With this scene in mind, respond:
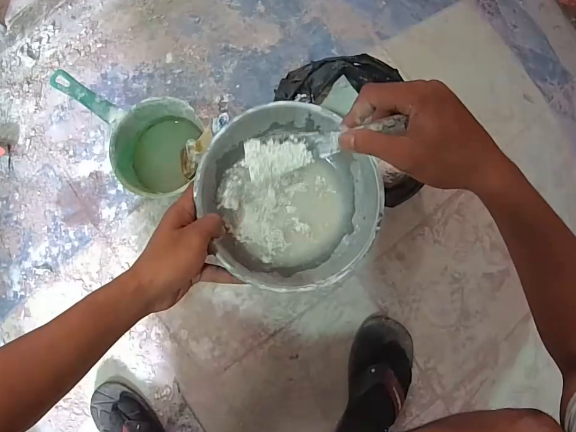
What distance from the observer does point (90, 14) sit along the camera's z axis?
589 mm

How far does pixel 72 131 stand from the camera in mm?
580

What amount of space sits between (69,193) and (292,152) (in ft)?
1.440

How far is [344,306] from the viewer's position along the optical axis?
0.604 m

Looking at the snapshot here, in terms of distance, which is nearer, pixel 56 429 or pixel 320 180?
pixel 320 180

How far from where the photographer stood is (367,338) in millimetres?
573

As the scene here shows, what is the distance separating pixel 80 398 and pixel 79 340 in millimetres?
399

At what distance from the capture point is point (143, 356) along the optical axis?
56.5 cm

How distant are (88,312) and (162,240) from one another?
0.318 ft

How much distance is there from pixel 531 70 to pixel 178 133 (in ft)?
2.473

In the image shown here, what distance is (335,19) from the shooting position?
2.096 ft

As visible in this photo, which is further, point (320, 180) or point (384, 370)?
point (384, 370)

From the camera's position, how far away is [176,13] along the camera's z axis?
609 millimetres

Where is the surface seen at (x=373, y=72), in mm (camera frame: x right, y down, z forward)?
(125, -205, 506)

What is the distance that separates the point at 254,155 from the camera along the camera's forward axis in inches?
13.33

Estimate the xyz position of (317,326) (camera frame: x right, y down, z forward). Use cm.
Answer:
(5.0, 17.9, 59.6)

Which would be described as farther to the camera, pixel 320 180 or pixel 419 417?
pixel 419 417

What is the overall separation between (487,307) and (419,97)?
0.513 metres

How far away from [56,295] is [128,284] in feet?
1.189

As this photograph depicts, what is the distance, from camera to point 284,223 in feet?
1.474

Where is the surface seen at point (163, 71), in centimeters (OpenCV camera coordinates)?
(-21.2, -25.5, 60.0)
